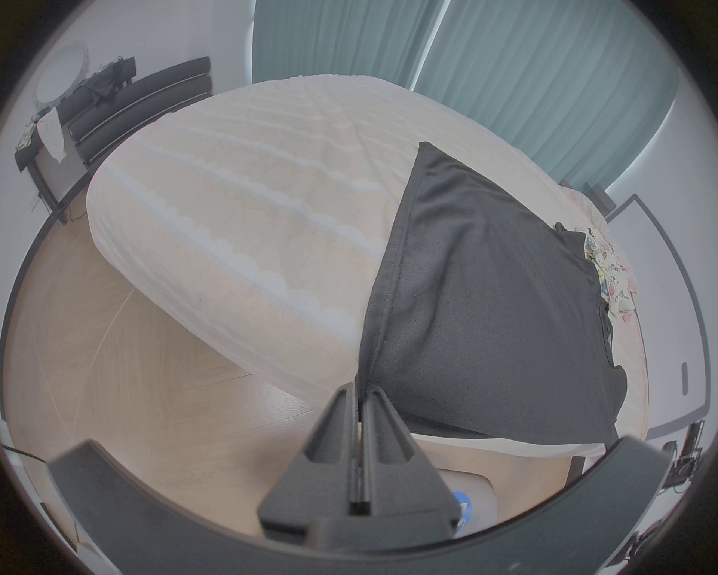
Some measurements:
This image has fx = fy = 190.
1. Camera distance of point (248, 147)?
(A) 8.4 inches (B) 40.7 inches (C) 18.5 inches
(A)
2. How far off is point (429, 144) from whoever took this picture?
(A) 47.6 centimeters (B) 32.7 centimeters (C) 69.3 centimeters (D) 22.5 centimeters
(B)
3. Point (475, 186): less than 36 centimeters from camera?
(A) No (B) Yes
(B)
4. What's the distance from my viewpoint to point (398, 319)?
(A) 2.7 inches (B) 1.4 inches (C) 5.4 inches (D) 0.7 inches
(C)
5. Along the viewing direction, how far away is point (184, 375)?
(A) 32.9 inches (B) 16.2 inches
(B)
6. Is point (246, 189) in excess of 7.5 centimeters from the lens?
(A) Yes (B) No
(A)
